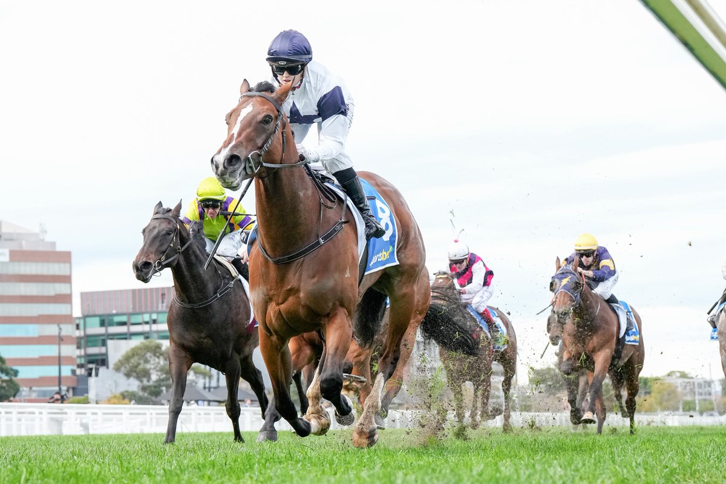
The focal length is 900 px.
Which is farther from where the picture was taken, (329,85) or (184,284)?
(184,284)

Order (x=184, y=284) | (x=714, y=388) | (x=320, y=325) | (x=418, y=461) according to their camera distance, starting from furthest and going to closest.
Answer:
(x=714, y=388), (x=184, y=284), (x=320, y=325), (x=418, y=461)

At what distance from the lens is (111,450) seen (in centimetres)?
725

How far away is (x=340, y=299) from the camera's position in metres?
6.00

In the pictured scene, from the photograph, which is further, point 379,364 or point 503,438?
point 503,438

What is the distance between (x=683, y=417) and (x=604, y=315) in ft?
50.4

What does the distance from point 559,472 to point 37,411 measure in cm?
1678

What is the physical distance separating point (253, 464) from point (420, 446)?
104 inches

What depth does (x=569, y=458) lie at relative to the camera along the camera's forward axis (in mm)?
5125

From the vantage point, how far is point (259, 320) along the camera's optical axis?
6.18 metres

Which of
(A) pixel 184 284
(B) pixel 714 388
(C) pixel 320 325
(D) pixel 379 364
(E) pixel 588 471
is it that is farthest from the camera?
(B) pixel 714 388

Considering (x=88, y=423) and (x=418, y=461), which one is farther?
(x=88, y=423)

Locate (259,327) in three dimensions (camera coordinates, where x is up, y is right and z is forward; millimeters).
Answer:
(-594, -716, 6262)

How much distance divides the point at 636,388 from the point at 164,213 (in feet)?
24.0

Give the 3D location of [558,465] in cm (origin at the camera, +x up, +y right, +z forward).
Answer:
(-114, 99, 460)

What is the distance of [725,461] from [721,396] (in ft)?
85.0

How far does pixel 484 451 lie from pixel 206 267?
102 inches

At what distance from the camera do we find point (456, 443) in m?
8.38

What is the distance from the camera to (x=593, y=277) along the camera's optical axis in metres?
12.4

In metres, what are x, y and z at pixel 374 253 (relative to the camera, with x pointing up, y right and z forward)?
(-0.09, 0.09, 7.00)

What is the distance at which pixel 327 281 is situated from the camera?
594 centimetres

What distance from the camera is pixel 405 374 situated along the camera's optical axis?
28.2 feet

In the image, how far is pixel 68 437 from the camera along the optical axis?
12.2 m
